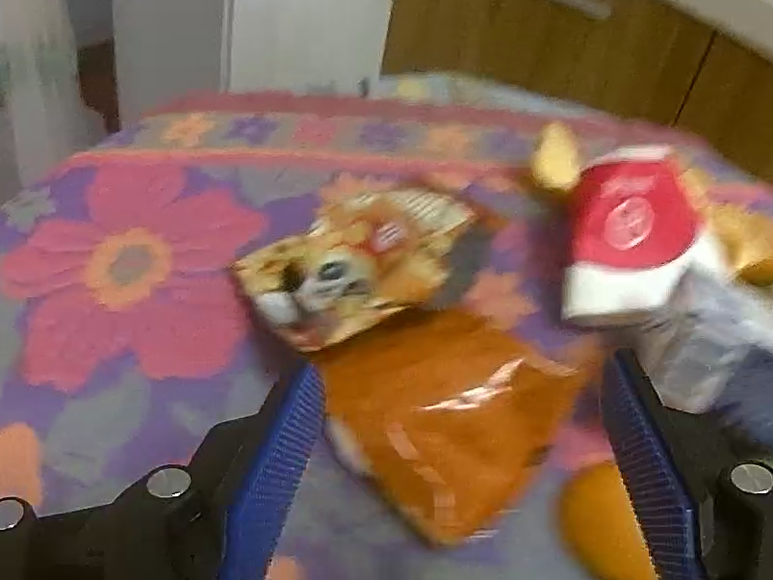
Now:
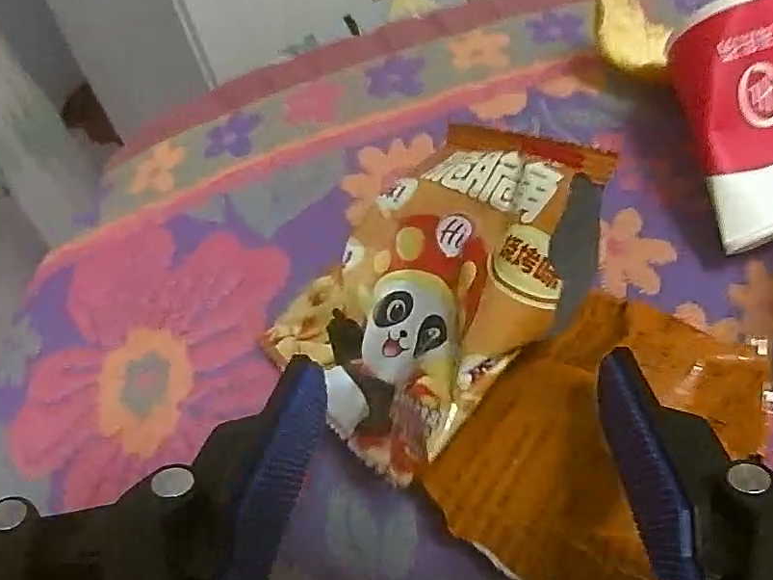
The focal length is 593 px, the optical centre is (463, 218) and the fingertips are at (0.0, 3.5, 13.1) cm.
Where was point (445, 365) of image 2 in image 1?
[356, 303]
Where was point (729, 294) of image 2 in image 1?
[560, 348]
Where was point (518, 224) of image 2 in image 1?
[433, 234]
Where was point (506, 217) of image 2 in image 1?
[427, 231]
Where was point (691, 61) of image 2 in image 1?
[586, 187]
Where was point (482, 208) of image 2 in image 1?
[414, 223]
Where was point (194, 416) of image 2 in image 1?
[163, 296]
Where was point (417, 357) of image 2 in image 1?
[338, 299]
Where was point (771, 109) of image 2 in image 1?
[633, 235]
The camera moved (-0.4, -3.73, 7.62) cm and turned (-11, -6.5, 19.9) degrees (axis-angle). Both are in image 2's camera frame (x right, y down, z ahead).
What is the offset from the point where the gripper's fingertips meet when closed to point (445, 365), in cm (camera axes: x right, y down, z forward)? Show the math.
In image 1: (356, 303)
Lens distortion: small
Without the rotation = (356, 303) rotated by (11, 6.5, -19.9) degrees = (439, 209)
Parallax in y = 209 - 365 = -156 px
Pixels from centre = 209 - 218 = -9 px
Depth = (focal length * move down - pixels from centre * move ahead) / parallax = (593 * (-3.73) - (-9) * 7.62) / (-156) = (-2211.89 - (-68.58)) / (-156) = -2143.31 / (-156) = 13.7 cm
Right of the camera = (x - centre x) * depth / focal length = (445 - 463) * 13.7 / 593 = -0.4 cm
Down from the camera = (y - centre y) * depth / focal length = (365 - 218) * 13.7 / 593 = 3.4 cm
Offset = (right, down, depth) - fingertips = (-0.4, 3.4, 13.7) - (0.0, 3.5, 13.1) = (-0.4, -0.1, 0.6) cm
Between the fingers? maybe
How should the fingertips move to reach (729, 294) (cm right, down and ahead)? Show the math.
In image 1: (560, 348)
Lens distortion: large, but it has little effect on this depth
Without the rotation = (560, 348) rotated by (11, 6.5, -19.9) degrees = (647, 184)
Parallax in y = 184 - 294 = -110 px
Pixels from centre = 184 - 218 = -34 px
Depth = (focal length * move down - pixels from centre * move ahead) / parallax = (593 * (-3.73) - (-34) * 7.62) / (-110) = (-2211.89 - (-259.08)) / (-110) = -1952.81 / (-110) = 17.8 cm
Right of the camera ~ 8.6 cm
Down from the camera ~ 2.5 cm
Offset = (right, down, depth) - fingertips = (8.6, 2.5, 17.8) - (0.0, 3.5, 13.1) = (8.6, -1.0, 4.7) cm
Between the fingers? no
